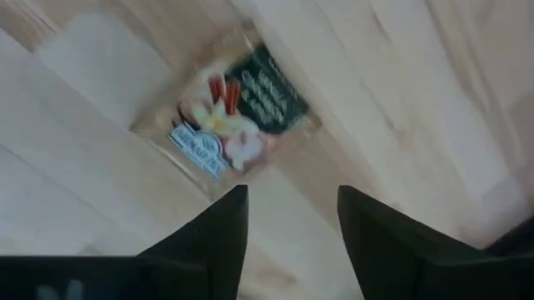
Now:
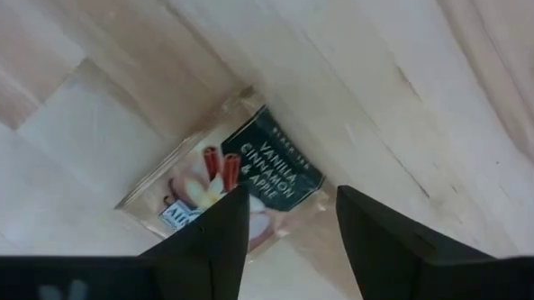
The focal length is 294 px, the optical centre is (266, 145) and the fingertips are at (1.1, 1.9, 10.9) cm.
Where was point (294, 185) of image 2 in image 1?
[285, 110]
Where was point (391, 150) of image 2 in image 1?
[365, 86]
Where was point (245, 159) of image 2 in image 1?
[244, 85]
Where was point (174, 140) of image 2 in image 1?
[181, 68]
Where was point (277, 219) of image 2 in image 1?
[269, 144]
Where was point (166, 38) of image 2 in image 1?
out of view
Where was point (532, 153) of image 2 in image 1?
[474, 92]
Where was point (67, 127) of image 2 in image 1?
[83, 52]
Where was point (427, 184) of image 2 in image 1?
[393, 117]
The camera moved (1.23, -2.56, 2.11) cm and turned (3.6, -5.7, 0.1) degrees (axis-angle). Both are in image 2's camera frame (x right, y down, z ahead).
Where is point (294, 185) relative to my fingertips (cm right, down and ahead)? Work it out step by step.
Same point in image 1: (285, 110)
Lens distortion: small
Corrected for the turn = (285, 110) rotated by (-3.6, 5.7, -0.1) degrees = (314, 128)
Parallax in y = 128 - 185 = -57 px
Pixels from centre = 128 - 145 = -17 px
Depth = (focal length · move down - pixels from centre · move ahead) / parallax = (294 · (-2.56) - (-17) · 2.11) / (-57) = (-752.64 - (-35.87)) / (-57) = -716.77 / (-57) = 12.6 cm
Right of the camera = (x - centre x) · depth / focal length = (294 - 266) · 12.6 / 294 = 1.2 cm
Down from the camera = (y - centre y) · depth / focal length = (185 - 145) · 12.6 / 294 = 1.7 cm
Offset = (right, down, depth) - fingertips = (1.2, 1.7, 12.6) - (1.1, 1.9, 10.9) = (0.1, -0.2, 1.7) cm
If I closed now, would that point be between the fingertips? no
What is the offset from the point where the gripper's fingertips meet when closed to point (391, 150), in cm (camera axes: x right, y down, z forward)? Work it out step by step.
Same point in image 1: (365, 86)
Lens distortion: small
Corrected for the turn = (365, 86) rotated by (-3.6, 5.7, -0.1) degrees = (397, 103)
Parallax in y = 103 - 150 = -47 px
Pixels from centre = 103 - 145 = -42 px
Depth = (focal length · move down - pixels from centre · move ahead) / parallax = (294 · (-2.56) - (-42) · 2.11) / (-47) = (-752.64 - (-88.62)) / (-47) = -664.02 / (-47) = 14.1 cm
Right of the camera = (x - centre x) · depth / focal length = (391 - 266) · 14.1 / 294 = 6.0 cm
Down from the camera = (y - centre y) · depth / focal length = (150 - 145) · 14.1 / 294 = 0.2 cm
Offset = (right, down, depth) - fingertips = (6.0, 0.2, 14.1) - (1.1, 1.9, 10.9) = (4.9, -1.7, 3.2) cm
If I closed now, would that point be between the fingertips? no
